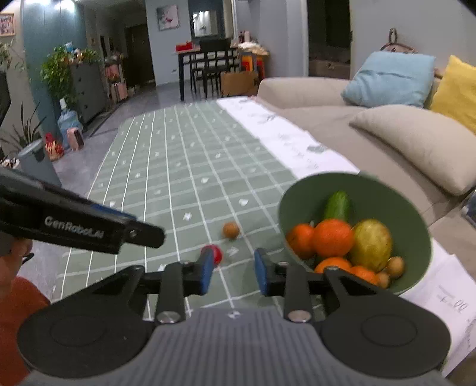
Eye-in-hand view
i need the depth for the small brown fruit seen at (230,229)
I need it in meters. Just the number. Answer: 0.301
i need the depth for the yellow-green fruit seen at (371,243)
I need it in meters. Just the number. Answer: 0.213
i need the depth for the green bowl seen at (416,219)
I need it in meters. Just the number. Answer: 0.209
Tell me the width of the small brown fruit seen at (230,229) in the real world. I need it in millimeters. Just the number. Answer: 25
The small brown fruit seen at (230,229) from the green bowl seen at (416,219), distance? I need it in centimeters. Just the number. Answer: 25.1
